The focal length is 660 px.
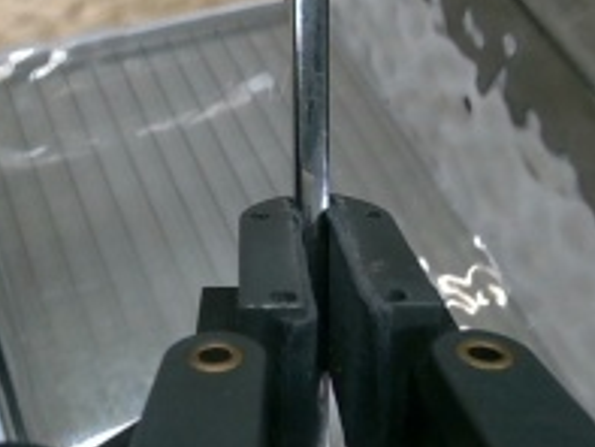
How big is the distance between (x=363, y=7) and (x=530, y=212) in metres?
0.100

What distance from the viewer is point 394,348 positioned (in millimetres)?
76

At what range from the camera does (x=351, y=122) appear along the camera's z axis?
24.3 cm

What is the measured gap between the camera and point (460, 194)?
0.745 ft

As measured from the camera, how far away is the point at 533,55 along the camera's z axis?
0.182 meters

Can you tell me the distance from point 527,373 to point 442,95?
163 millimetres

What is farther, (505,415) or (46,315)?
(46,315)

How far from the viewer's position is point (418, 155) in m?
0.241

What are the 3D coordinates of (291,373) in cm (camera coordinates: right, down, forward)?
(-0.1, 1.7, 7.7)

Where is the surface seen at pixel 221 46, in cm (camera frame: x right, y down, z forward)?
(-3.0, -6.8, 25.1)

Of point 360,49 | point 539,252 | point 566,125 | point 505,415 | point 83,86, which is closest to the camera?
point 505,415

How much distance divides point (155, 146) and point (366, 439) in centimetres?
16.2

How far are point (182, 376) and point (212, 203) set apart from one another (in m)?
0.152

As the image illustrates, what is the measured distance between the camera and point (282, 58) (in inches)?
9.98

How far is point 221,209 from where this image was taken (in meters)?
0.215

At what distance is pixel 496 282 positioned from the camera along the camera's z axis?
8.67 inches

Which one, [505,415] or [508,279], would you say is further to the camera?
[508,279]

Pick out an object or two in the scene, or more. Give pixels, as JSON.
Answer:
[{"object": "thin metal rod", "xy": [309, 25]}]
